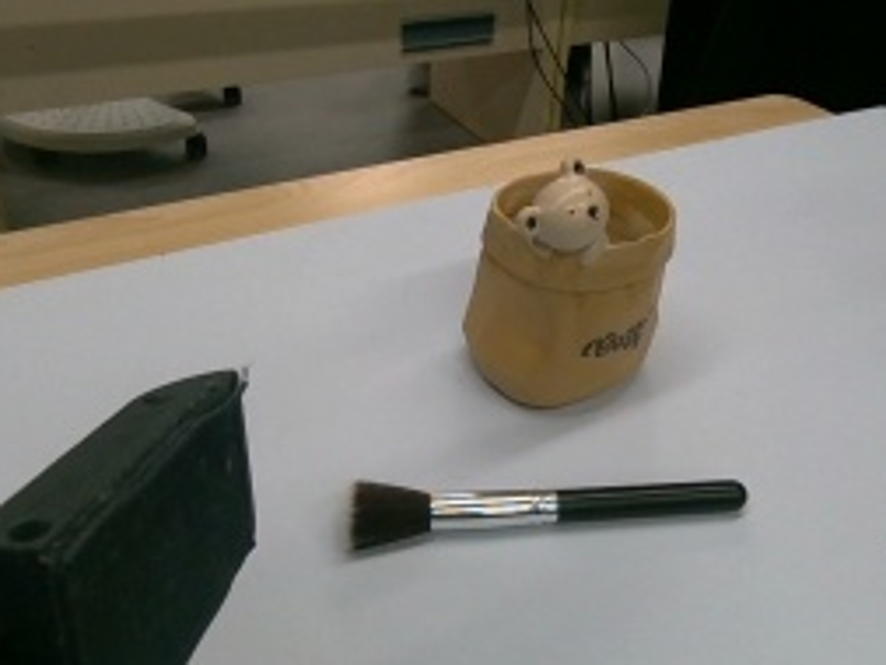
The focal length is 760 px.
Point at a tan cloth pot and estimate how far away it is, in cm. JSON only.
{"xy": [562, 316], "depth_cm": 29.3}
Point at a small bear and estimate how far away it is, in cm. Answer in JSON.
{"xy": [565, 218], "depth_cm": 26.2}
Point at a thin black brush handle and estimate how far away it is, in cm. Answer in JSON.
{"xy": [712, 495], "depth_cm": 28.1}
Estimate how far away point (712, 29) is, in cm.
148.9
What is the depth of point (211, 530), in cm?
8.5
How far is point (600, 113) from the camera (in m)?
2.00
